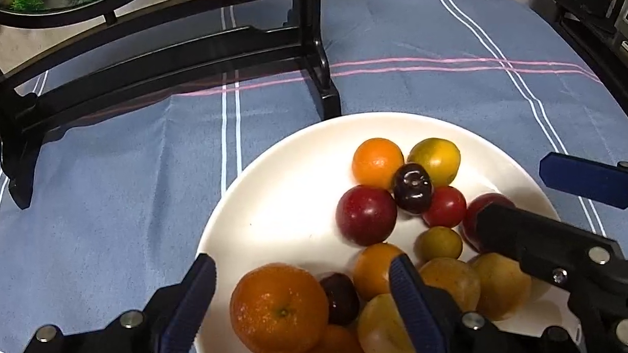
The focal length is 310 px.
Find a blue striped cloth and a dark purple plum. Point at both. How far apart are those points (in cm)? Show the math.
Blue striped cloth: pixel (97, 210), depth ≈ 22.5 cm
Dark purple plum: pixel (412, 182), depth ≈ 18.3 cm
Gap across the image ≈ 24.2 cm
Depth gap = 22.5 - 18.3 = 4.2 cm
Straight-line distance = sqrt(gap across the image^2 + depth gap^2) = sqrt(24.2^2 + 4.2^2) = 24.6 cm
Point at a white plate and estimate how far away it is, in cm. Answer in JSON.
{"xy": [271, 179], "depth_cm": 21.3}
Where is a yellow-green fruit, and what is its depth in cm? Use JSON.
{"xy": [435, 160], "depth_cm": 20.0}
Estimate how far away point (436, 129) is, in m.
0.23
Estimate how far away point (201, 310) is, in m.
0.10
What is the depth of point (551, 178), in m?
0.12
